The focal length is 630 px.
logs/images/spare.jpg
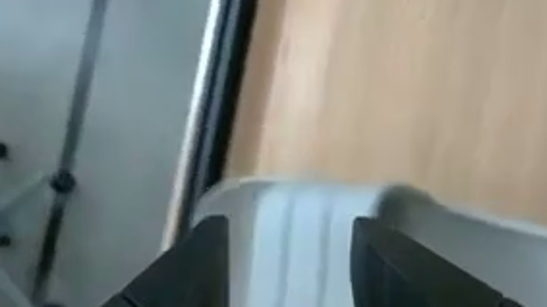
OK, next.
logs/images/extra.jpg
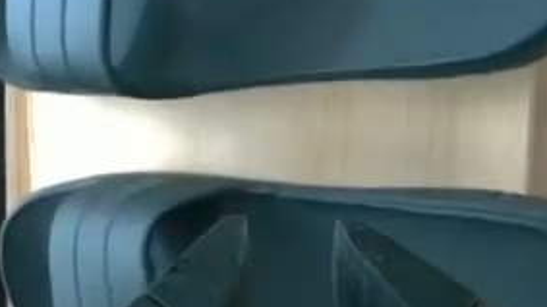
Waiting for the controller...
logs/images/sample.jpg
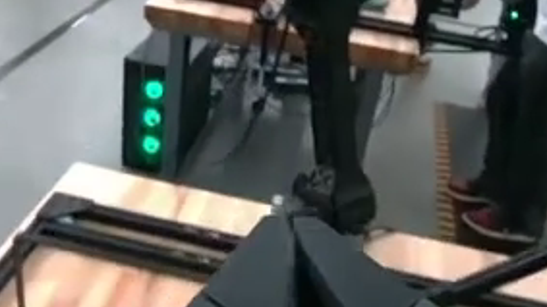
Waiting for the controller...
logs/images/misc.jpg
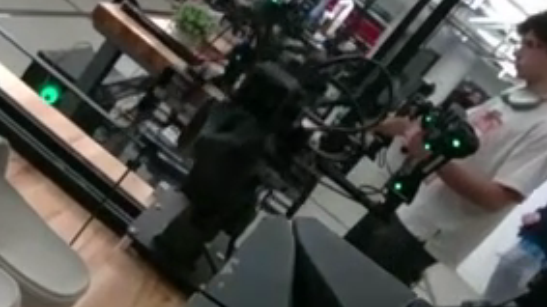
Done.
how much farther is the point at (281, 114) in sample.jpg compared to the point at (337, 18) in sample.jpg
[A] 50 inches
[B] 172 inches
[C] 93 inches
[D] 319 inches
[C]
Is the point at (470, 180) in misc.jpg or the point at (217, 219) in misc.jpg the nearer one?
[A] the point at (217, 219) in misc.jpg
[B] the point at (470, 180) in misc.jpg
[A]
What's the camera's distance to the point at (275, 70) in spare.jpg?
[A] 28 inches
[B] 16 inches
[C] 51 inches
[B]
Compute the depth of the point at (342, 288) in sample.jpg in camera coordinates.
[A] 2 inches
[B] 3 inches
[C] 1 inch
[B]
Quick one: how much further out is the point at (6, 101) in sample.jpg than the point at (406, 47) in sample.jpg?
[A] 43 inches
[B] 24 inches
[A]
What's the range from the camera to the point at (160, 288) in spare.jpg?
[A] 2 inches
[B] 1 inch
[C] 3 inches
[C]
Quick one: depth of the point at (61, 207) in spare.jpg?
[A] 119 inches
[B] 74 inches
[B]
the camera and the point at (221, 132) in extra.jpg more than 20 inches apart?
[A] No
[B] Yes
[A]
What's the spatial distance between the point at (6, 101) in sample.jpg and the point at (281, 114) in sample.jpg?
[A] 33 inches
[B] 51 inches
[B]
